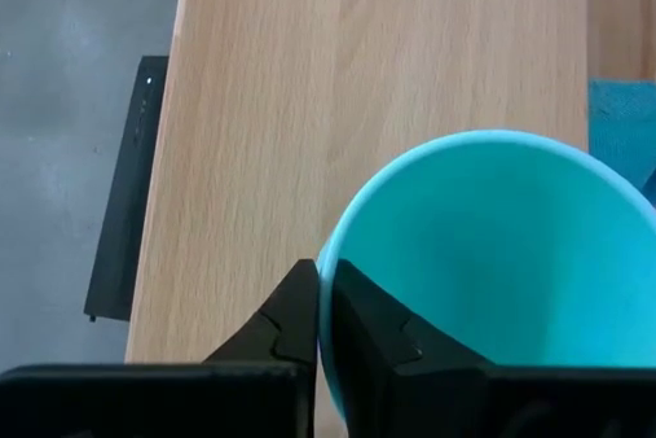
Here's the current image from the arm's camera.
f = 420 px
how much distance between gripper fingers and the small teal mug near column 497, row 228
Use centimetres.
5.7 centimetres
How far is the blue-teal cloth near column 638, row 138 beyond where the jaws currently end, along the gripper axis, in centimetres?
19.1 centimetres
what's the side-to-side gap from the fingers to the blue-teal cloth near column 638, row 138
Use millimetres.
right: 230 millimetres
